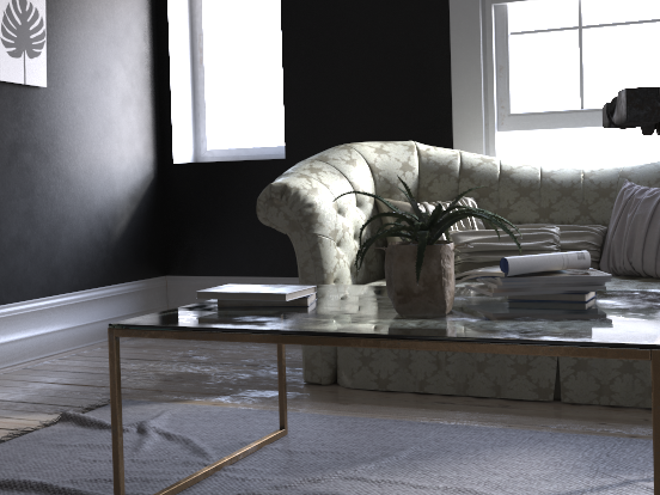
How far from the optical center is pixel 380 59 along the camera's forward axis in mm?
6408

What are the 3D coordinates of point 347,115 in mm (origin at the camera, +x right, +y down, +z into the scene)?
(105, -814, 6519)

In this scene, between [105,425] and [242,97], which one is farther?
[242,97]

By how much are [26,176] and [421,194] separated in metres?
2.17

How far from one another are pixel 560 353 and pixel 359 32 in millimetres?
4307

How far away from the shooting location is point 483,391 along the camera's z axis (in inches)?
179

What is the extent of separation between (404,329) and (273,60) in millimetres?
4653

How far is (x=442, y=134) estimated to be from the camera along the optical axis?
629 cm

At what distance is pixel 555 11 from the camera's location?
5963mm

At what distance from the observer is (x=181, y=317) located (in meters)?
3.02

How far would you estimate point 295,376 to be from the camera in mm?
5144

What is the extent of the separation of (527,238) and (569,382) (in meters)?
0.87

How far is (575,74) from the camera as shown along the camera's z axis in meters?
5.95

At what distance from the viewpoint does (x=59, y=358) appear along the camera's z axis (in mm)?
5825

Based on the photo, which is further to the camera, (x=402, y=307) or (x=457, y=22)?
(x=457, y=22)

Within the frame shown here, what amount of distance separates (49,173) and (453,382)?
8.88ft

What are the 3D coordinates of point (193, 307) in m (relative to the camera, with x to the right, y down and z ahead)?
(-0.42, 0.18, 3.24)

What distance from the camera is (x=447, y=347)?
2542 millimetres

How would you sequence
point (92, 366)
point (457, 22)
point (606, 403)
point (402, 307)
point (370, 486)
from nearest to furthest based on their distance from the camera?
point (402, 307) < point (370, 486) < point (606, 403) < point (92, 366) < point (457, 22)

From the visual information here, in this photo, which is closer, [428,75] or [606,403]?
[606,403]

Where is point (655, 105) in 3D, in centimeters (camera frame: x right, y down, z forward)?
(20, -9, 66)

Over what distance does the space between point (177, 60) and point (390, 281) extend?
4.47 meters

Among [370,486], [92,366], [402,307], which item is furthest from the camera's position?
[92,366]
